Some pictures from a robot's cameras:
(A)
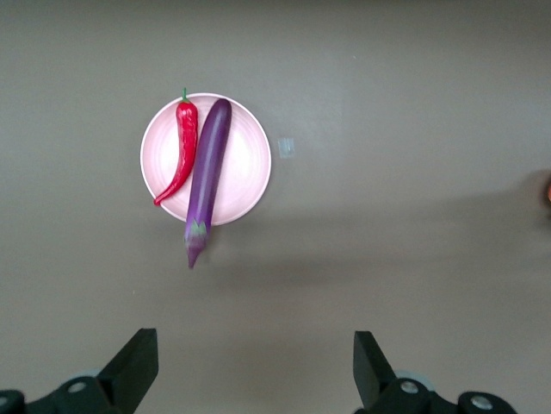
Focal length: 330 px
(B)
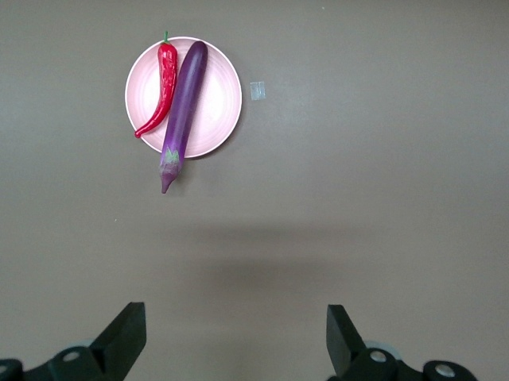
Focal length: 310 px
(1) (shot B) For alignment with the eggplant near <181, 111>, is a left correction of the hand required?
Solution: Yep.
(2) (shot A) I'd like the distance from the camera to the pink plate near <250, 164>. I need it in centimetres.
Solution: Roughly 52.7 cm.
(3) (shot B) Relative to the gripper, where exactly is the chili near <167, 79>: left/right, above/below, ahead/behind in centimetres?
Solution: 13.8 cm to the left, 22.0 cm up, 36.3 cm forward.
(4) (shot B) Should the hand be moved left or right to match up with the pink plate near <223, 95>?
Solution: Left.
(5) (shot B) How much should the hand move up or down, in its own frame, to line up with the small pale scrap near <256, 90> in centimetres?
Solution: 20.8 cm up.
